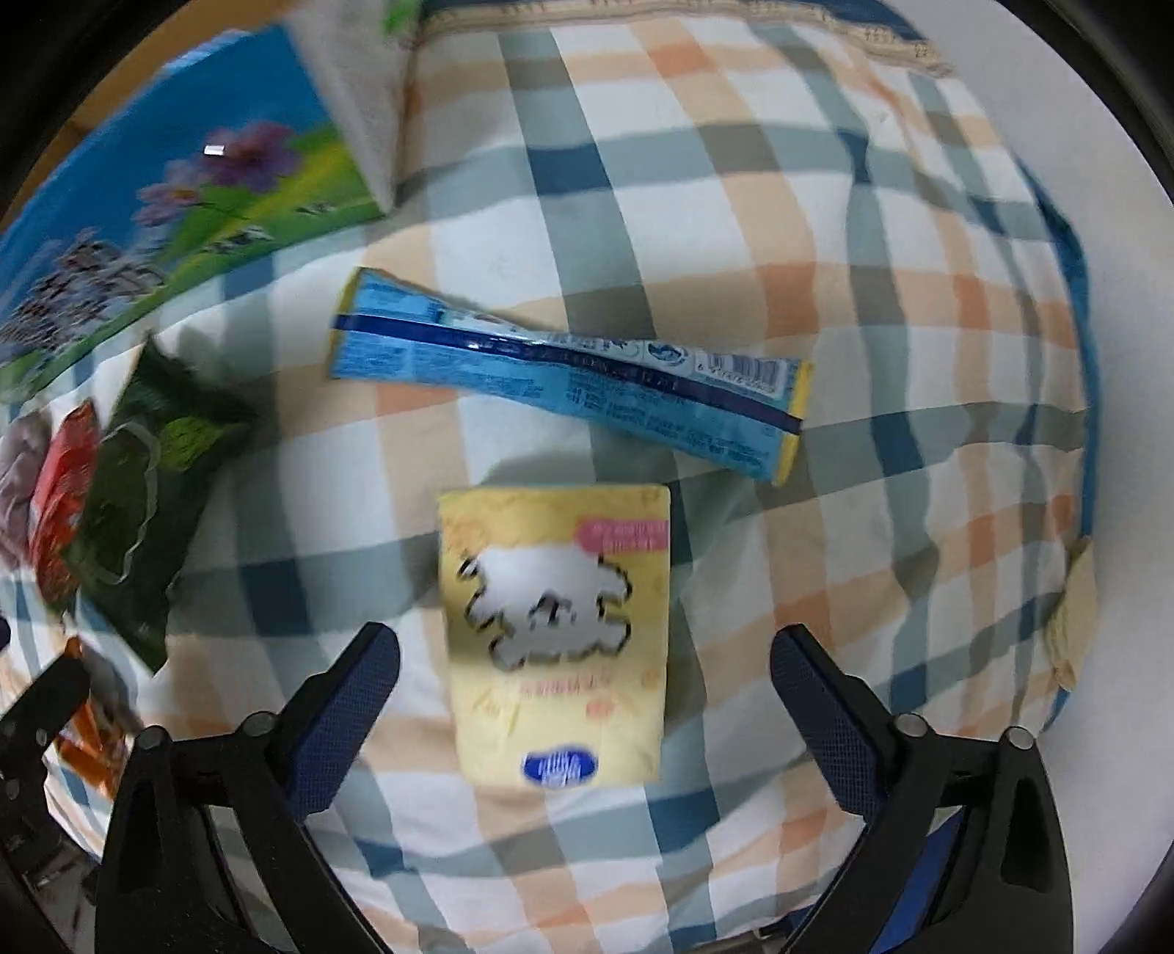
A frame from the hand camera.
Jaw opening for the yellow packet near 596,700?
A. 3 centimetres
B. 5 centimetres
B. 5 centimetres
